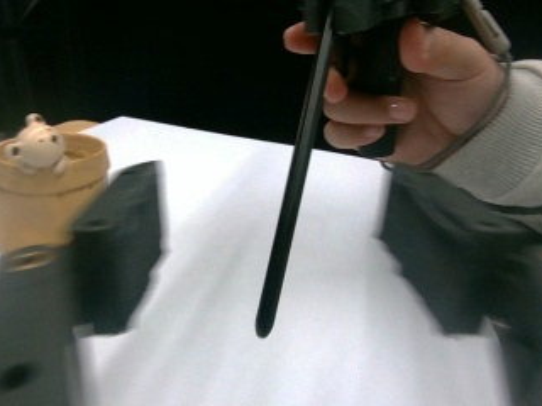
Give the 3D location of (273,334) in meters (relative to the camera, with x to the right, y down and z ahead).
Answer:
(0.001, 0.080, 0.222)

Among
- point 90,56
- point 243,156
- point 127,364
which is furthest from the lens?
point 90,56

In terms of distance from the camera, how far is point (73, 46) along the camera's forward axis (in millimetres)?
1068

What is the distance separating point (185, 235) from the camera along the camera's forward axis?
1.010 feet

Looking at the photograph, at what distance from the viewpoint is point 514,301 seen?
6.9cm

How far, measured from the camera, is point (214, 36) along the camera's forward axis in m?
0.834

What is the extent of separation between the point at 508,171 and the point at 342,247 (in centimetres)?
13.3

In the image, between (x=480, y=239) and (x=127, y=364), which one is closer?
(x=480, y=239)

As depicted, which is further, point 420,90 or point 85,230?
point 420,90

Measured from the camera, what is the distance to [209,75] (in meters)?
0.872

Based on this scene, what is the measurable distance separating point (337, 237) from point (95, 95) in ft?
3.378

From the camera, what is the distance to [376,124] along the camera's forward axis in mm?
225

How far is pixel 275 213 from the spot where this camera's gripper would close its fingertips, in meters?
0.251

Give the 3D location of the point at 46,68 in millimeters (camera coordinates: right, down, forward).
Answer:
(-743, -446, 1156)

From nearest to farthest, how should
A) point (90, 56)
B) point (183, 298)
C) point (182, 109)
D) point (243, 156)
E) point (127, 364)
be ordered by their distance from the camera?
point (127, 364) → point (183, 298) → point (243, 156) → point (182, 109) → point (90, 56)

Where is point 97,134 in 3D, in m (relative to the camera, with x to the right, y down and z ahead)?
(-0.258, -0.102, 0.526)

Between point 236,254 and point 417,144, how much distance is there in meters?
0.155

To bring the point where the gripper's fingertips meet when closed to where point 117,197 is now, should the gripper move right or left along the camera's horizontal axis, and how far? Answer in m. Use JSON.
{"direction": "left", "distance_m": 0.040}

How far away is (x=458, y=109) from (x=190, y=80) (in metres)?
0.781

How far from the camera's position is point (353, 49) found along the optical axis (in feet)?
0.713

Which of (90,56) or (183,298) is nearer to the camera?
(183,298)

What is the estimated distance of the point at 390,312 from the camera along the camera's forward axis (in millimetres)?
254

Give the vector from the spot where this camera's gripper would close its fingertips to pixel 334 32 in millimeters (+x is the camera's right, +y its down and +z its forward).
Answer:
(19, -65, 14)

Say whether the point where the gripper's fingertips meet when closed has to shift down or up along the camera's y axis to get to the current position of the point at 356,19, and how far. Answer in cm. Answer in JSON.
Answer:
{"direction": "up", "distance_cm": 6.8}

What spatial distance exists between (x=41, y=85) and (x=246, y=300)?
130.9 centimetres

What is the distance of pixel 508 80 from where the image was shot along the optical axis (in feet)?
0.732

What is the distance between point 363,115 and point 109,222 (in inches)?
7.03
